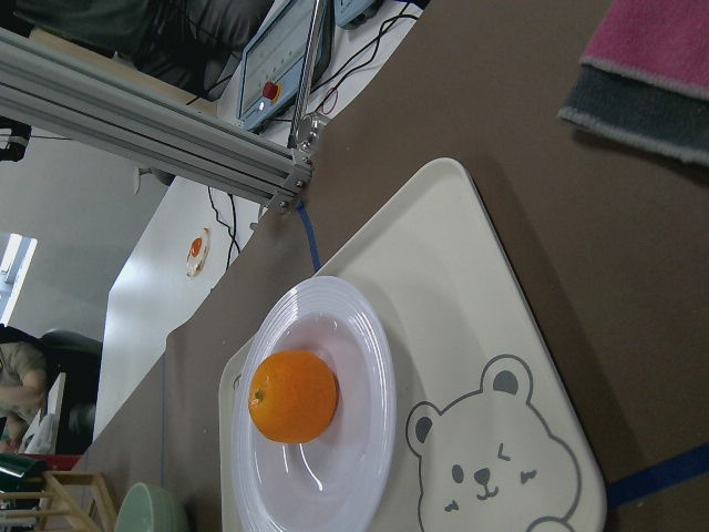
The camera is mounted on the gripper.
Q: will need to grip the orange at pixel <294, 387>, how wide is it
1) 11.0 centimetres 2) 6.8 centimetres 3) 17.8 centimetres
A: 2) 6.8 centimetres
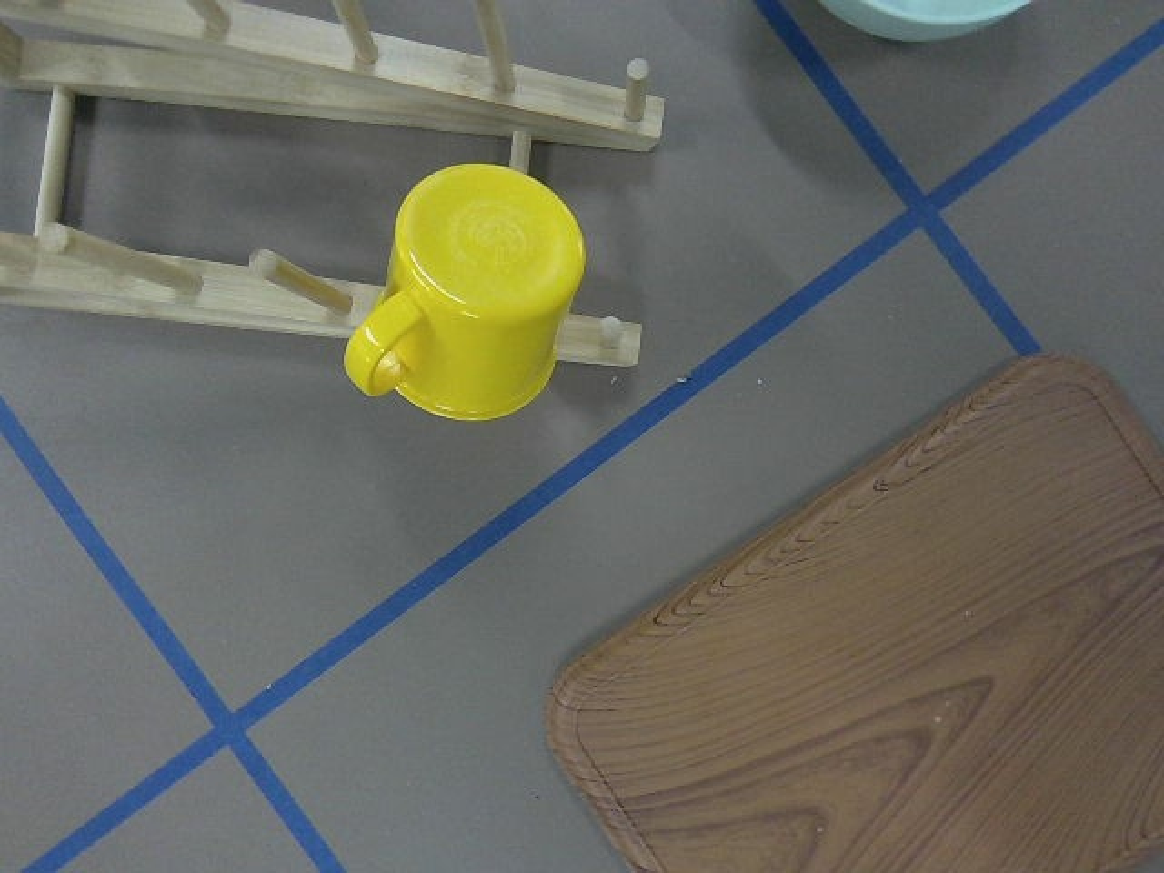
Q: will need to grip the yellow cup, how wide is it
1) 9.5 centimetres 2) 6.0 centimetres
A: 2) 6.0 centimetres
